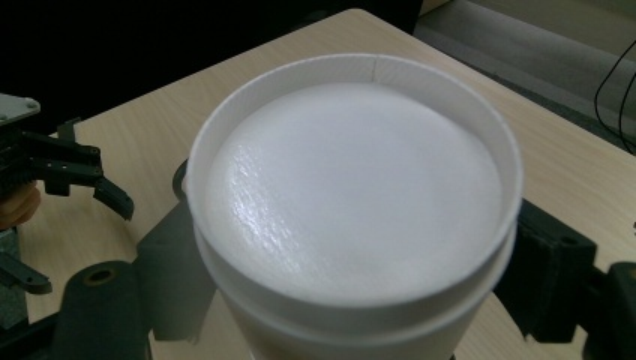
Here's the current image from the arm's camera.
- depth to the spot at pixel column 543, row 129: 0.402 m
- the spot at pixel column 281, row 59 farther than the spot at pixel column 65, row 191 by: 0.241 m
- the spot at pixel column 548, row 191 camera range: 0.346 m
